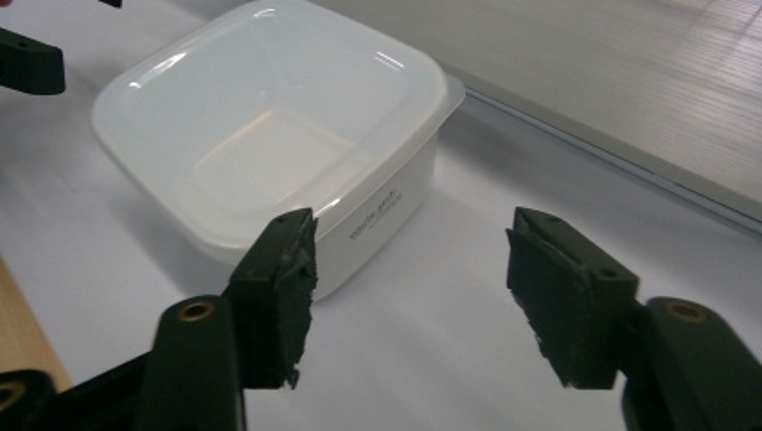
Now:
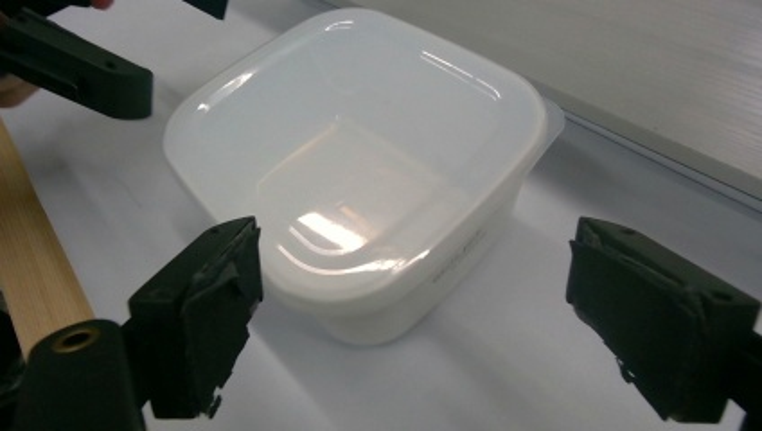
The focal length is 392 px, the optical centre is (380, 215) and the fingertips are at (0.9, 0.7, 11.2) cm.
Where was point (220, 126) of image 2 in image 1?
[154, 105]
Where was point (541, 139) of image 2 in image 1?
[443, 107]
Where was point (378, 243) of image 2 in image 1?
[293, 198]
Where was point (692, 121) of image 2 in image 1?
[586, 101]
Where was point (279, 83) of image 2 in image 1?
[210, 64]
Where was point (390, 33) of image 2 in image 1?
[313, 18]
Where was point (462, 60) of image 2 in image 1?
[372, 39]
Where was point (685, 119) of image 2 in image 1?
[579, 99]
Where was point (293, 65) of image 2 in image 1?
[224, 47]
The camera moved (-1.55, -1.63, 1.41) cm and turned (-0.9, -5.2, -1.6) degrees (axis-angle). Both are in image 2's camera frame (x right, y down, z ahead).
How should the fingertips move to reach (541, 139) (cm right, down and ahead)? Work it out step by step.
Same point in image 1: (443, 107)
Lens distortion: small
Corrected for the turn = (443, 107) rotated by (0.9, 5.2, 1.6) degrees = (484, 101)
Shift in x = 484 - 541 = -57 px
Pixels from centre = 484 - 380 = 104 px
Depth = (focal length * move right - pixels from centre * move ahead) / shift = (392 * (-1.55) - 104 * 1.41) / (-57) = (-607.6 - 146.64) / (-57) = -754.24 / (-57) = 13.2 cm
Right of the camera = (x - centre x) * depth / focal length = (541 - 380) * 13.2 / 392 = 5.4 cm
Down from the camera = (y - centre y) * depth / focal length = (139 - 215) * 13.2 / 392 = -2.6 cm
From the fingertips = (right, down, depth) - fingertips = (5.4, -2.6, 13.2) - (0.9, 0.7, 11.2) = (4.5, -3.3, 2.0) cm
If I closed now, would that point be between the fingertips? no
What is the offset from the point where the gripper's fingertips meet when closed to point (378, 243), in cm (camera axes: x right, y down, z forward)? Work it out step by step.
Same point in image 1: (293, 198)
Lens distortion: small
Corrected for the turn = (293, 198) rotated by (0.9, 5.2, 1.6) degrees = (330, 190)
Shift in y = 190 - 243 = -53 px
Pixels from centre = 190 - 215 = -25 px
Depth = (focal length * move down - pixels from centre * move ahead) / shift = (392 * (-1.63) - (-25) * 1.41) / (-53) = (-638.96 - (-35.25)) / (-53) = -603.71 / (-53) = 11.4 cm
Right of the camera = (x - centre x) * depth / focal length = (378 - 380) * 11.4 / 392 = -0.1 cm
Down from the camera = (y - centre y) * depth / focal length = (243 - 215) * 11.4 / 392 = 0.8 cm
From the fingertips = (right, down, depth) - fingertips = (-0.1, 0.8, 11.4) - (0.9, 0.7, 11.2) = (-1.0, 0.1, 0.2) cm
If I closed now, would that point be between the fingertips? yes
